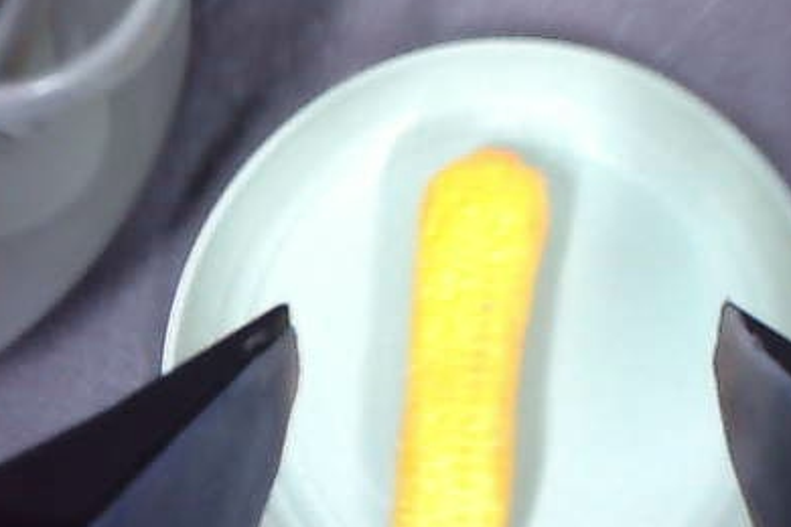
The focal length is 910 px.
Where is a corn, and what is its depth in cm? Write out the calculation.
Location: (485, 203)
Endpoints: (409, 382), (515, 396)
Apparent span = sqrt((515 - 409)^2 + (396 - 382)^2) = 107 px
True span ≈ 3.0 cm
Distance from the camera = focal length * true span / apparent span = 910 * 3.0 / 107 = 25.5 cm
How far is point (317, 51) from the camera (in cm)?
31.8
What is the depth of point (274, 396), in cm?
11.8
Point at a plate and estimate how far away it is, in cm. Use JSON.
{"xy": [676, 219], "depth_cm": 29.7}
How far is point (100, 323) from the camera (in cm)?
29.6
